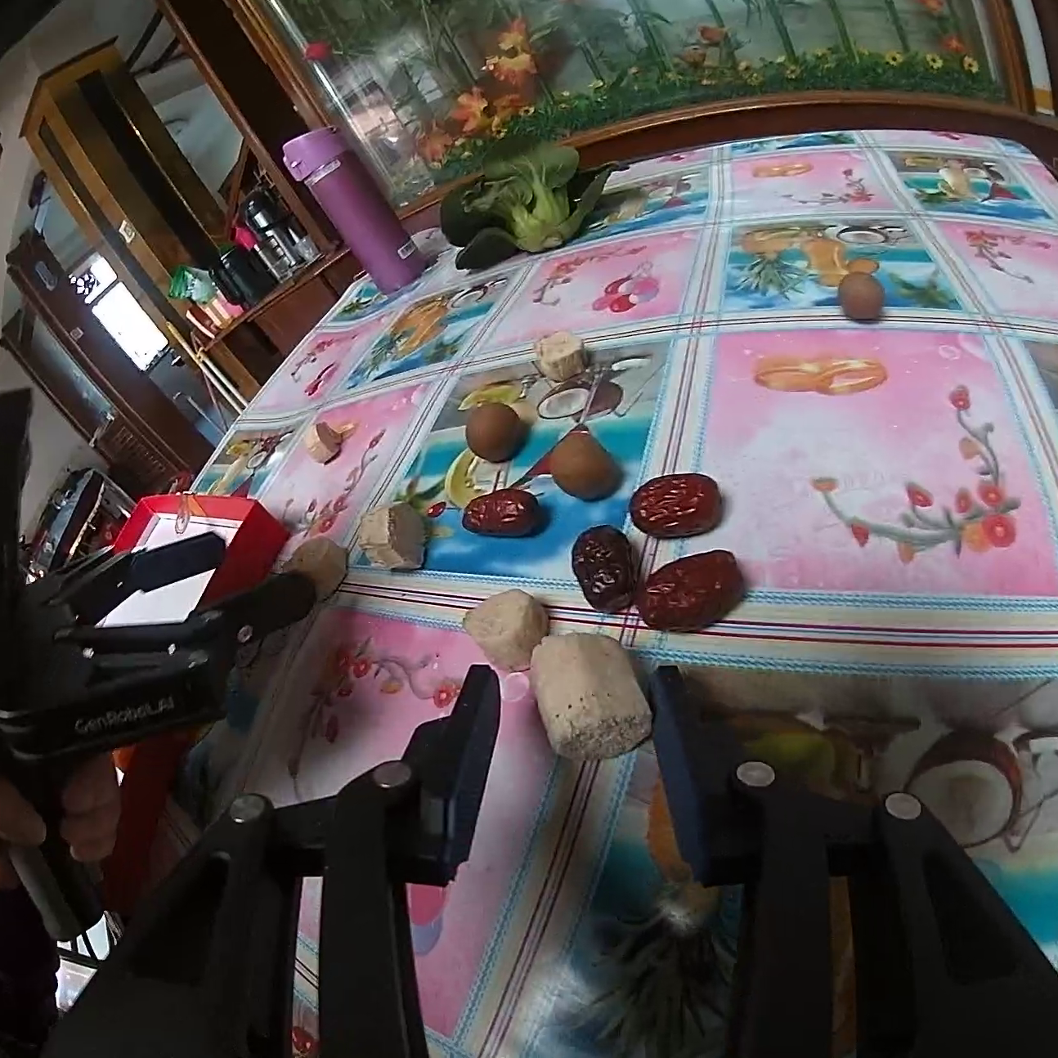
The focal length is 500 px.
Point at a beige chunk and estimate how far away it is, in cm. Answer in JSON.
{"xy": [595, 712], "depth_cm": 10.7}
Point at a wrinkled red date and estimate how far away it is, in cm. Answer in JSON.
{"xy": [686, 594], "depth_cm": 12.7}
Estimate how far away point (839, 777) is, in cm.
9.7
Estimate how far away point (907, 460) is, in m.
0.136
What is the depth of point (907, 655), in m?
0.106
